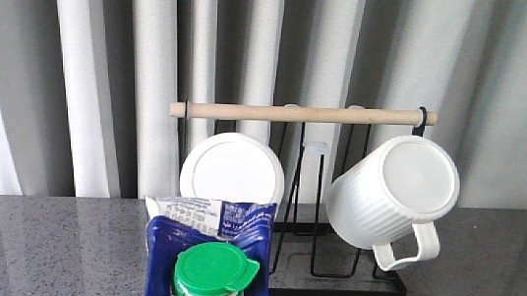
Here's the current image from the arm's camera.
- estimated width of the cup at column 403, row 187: 11.2 cm
